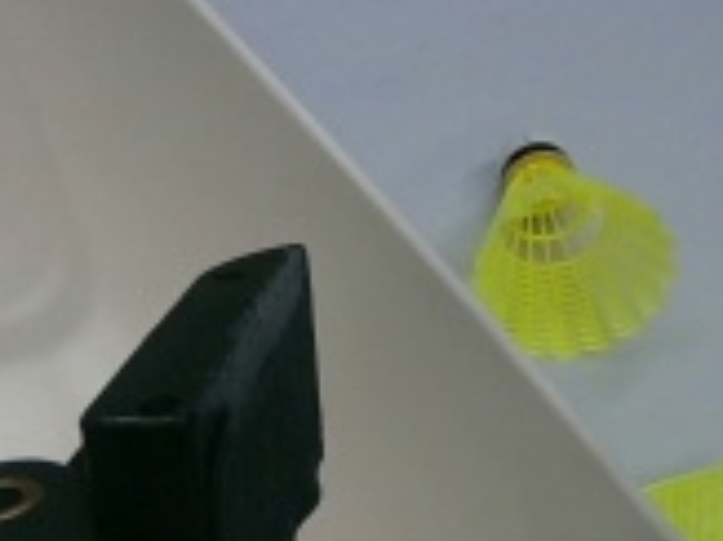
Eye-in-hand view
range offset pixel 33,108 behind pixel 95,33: 5cm.
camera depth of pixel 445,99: 38cm.
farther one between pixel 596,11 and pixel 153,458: Pixel 596,11.
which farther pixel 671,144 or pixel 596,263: Pixel 671,144.
